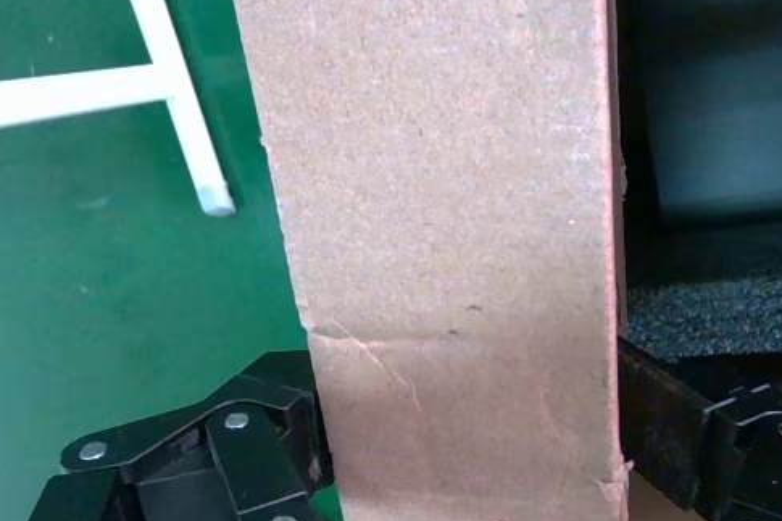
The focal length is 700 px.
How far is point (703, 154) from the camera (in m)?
0.421
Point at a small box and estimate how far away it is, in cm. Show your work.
Pixel: (450, 231)
Edges: (292, 282), (617, 260)
Size in the image = √((617 − 292)² + (282 − 260)²) = 326 px
True size ≈ 5.7 cm
Distance from the camera = focal length × true size ÷ size in the image = 700 × 5.7 ÷ 326 = 12.2 cm
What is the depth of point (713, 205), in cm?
43.0
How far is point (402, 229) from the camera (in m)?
0.119
